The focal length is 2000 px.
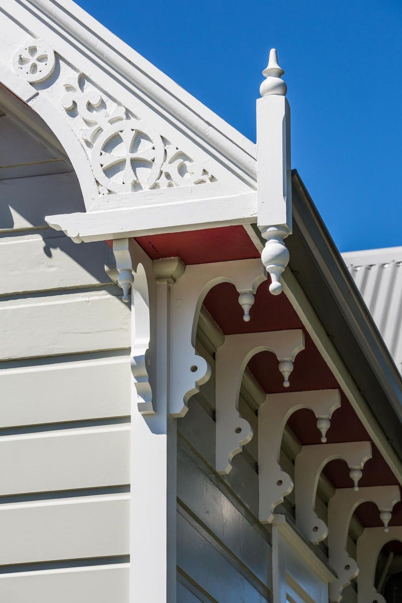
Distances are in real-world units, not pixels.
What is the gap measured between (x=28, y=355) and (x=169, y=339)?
64 cm

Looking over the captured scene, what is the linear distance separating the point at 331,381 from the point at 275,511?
926mm

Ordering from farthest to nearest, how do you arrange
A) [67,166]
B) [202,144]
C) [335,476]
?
1. [335,476]
2. [67,166]
3. [202,144]

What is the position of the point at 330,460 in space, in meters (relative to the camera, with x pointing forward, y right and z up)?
(11.34, 0.73, -0.90)

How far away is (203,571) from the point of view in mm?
8031

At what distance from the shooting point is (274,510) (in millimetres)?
10281

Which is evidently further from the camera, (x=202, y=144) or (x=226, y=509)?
(x=226, y=509)

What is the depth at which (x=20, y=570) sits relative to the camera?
7.36 meters

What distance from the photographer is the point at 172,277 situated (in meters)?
7.84

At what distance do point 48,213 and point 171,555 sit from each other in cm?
190

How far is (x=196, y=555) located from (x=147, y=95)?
1862 millimetres

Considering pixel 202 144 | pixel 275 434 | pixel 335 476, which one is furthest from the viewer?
pixel 335 476

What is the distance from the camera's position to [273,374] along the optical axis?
9828 millimetres

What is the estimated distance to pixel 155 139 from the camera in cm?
724

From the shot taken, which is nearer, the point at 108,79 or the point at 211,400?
the point at 108,79

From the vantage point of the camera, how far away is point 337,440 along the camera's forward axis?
11.0m

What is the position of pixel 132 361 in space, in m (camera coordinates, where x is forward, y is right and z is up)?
(7.35, -0.25, -0.22)

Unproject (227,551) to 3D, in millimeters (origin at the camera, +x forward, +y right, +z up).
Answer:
(8789, 118, -1100)

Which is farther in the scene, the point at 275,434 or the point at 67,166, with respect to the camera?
the point at 275,434

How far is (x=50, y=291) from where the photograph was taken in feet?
27.0

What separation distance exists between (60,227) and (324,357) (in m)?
2.28

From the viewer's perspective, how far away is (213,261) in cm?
786

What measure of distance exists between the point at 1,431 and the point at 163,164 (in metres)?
1.34
